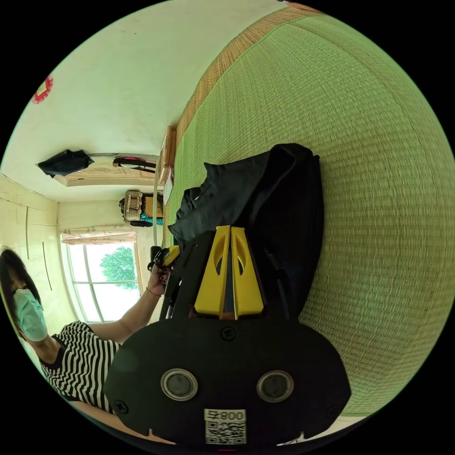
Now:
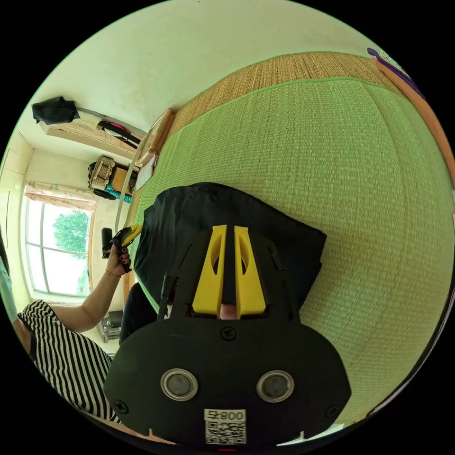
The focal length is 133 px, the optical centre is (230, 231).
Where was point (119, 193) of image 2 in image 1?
[152, 218]
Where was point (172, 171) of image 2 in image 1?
[185, 171]
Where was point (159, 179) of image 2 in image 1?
[178, 185]
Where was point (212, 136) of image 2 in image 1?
[204, 126]
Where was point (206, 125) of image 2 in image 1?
[198, 122]
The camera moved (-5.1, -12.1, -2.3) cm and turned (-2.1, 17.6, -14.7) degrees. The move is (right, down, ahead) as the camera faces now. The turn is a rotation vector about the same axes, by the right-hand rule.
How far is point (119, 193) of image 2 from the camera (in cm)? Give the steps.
Match in image 1: (152, 218)
Lens distortion: too large to triangulate
Depth ≈ 218.7 cm
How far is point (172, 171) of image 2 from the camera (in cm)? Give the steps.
Match in image 1: (185, 171)
Lens distortion: too large to triangulate
Depth ≈ 54.8 cm
